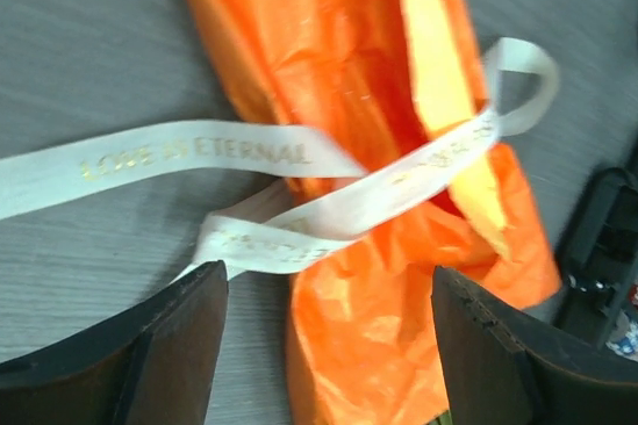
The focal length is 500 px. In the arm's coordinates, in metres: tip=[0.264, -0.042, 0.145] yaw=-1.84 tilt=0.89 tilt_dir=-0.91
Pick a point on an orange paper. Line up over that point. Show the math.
Orange paper: pixel (330, 7)
Where the gripper would land: (167, 199)
Gap right in the picture ~ 0.074 m
Gap up in the picture ~ 0.095 m
Picture right, in the arm's axes = (cos(yaw), sin(yaw)) = (cos(-1.84), sin(-1.84)) = (-0.266, -0.964)
Picture up, in the arm's axes = (-sin(yaw), cos(yaw)) = (0.964, -0.266)
Move = gap right * picture right + gap up * picture up = 0.074 * (-0.266, -0.964) + 0.095 * (0.964, -0.266) = (0.072, -0.097) m
Goal = tip + move = (0.264, -0.042) + (0.072, -0.097) = (0.336, -0.139) m
Distance to move = sqrt(0.072**2 + (-0.097)**2) = 0.121 m
Lined up to begin with (within 0.02 m)? 0.121 >= 0.02, so no
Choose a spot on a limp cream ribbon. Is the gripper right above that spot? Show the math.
Limp cream ribbon: pixel (265, 239)
Where the gripper would land: (167, 199)
Gap right in the picture ~ 0.030 m
Gap up in the picture ~ -0.016 m
Picture right, in the arm's axes = (cos(yaw), sin(yaw)) = (cos(-1.84), sin(-1.84)) = (-0.266, -0.964)
Picture up, in the arm's axes = (-sin(yaw), cos(yaw)) = (0.964, -0.266)
Move = gap right * picture right + gap up * picture up = 0.030 * (-0.266, -0.964) + (-0.016) * (0.964, -0.266) = (-0.023, -0.025) m
Goal = tip + move = (0.264, -0.042) + (-0.023, -0.025) = (0.241, -0.067) m
Distance to move = sqrt((-0.023)**2 + (-0.025)**2) = 0.034 m
Lined up (within 0.02 m)? 0.034 >= 0.02, so no
